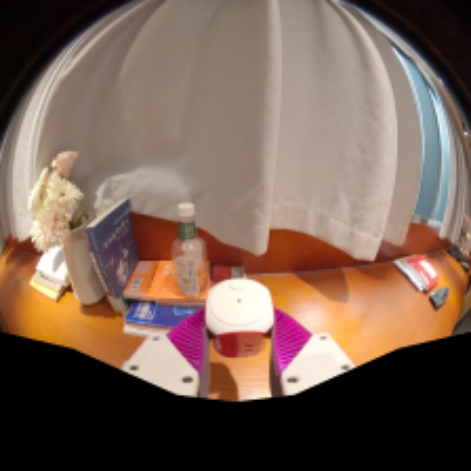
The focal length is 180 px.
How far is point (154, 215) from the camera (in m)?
0.426
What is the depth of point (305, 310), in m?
0.419
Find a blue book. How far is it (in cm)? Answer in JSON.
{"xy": [114, 249], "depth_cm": 33.9}
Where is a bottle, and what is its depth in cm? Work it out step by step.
Location: (188, 251)
Endpoints: (172, 251), (204, 249)
Size in pixels = sqrt((204 - 172)^2 + (251 - 249)^2) = 32 px
True size ≈ 6.0 cm
Depth = focal length * true size / size in pixels = 180 * 6.0 / 32 = 33.8 cm
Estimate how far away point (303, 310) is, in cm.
41.9
